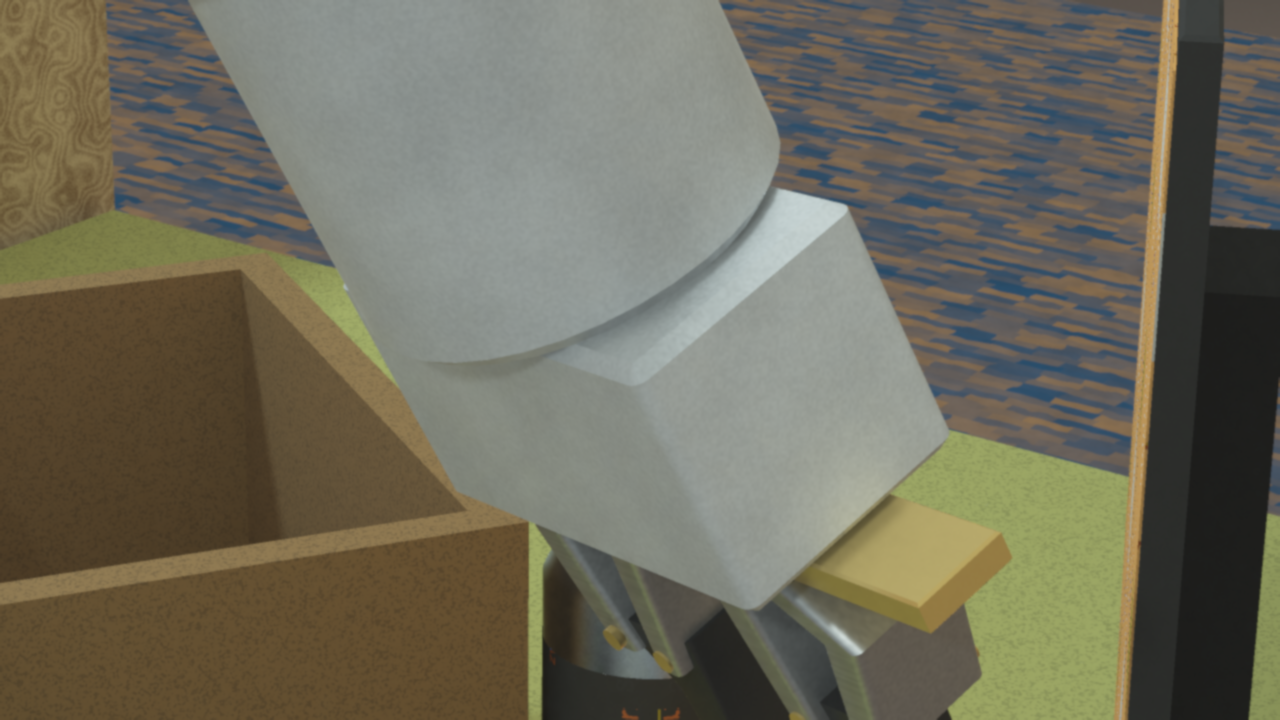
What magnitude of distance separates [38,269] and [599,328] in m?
1.24

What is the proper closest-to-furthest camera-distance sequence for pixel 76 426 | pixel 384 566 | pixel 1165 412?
pixel 1165 412 < pixel 384 566 < pixel 76 426

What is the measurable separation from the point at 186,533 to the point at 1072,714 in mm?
336

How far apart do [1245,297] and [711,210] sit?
0.39m

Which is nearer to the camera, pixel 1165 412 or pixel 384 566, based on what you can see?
pixel 1165 412

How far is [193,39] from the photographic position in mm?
5408

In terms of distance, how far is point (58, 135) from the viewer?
1.75 meters

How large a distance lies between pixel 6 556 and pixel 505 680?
26.8 centimetres

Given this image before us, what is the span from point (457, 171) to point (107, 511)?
0.75 metres

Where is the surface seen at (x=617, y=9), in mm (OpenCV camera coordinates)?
(-3, -50, 471)

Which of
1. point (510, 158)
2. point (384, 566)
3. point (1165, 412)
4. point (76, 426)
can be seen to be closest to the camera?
point (510, 158)

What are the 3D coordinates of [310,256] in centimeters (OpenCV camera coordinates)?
(-43.9, -13.8, 441.1)

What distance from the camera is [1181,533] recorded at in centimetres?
62.2

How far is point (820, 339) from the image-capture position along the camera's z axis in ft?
1.62

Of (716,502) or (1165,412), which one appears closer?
(716,502)

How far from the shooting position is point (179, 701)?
952mm

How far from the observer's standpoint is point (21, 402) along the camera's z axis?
116.8 centimetres

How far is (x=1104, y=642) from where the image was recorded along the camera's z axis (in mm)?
1299

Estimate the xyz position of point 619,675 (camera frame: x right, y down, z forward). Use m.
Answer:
(-0.006, 0.094, 0.990)

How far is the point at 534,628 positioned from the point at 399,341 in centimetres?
81.0

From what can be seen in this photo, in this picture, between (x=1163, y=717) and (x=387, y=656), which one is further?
(x=387, y=656)

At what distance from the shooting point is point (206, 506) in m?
1.21

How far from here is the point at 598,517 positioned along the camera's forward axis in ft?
1.71
